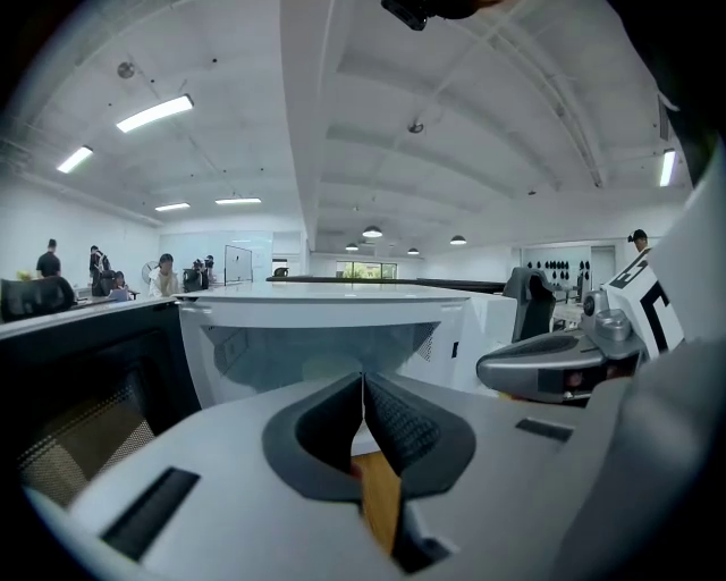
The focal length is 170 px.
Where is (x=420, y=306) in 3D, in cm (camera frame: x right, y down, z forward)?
(6.9, 2.1, 19.9)

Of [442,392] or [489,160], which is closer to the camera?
[442,392]

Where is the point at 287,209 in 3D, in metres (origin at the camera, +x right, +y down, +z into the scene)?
(-2.408, -2.576, 4.983)

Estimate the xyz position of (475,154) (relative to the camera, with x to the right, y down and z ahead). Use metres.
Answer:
(2.554, -3.029, 2.849)

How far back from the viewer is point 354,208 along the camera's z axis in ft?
17.625

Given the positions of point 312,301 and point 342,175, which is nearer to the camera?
point 312,301

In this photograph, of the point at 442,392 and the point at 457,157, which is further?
the point at 457,157

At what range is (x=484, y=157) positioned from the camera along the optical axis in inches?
111.90

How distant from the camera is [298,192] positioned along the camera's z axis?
2.241m

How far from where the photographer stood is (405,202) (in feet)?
16.595

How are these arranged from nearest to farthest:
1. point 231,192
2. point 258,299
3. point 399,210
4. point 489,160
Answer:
point 258,299, point 489,160, point 231,192, point 399,210

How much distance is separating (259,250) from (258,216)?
1.080 m

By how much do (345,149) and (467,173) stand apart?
3.140 metres

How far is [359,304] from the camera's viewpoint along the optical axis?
0.590ft

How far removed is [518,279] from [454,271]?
19.117 feet

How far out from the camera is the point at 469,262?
6.225 metres

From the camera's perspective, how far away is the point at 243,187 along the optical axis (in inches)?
154.86

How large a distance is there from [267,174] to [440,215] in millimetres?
5600

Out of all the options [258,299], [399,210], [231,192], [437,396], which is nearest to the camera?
[437,396]

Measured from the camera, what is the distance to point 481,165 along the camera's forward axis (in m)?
3.135

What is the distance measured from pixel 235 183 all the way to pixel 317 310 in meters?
5.762

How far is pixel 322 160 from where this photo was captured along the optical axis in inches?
132.82

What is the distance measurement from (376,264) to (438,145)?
4.594 meters
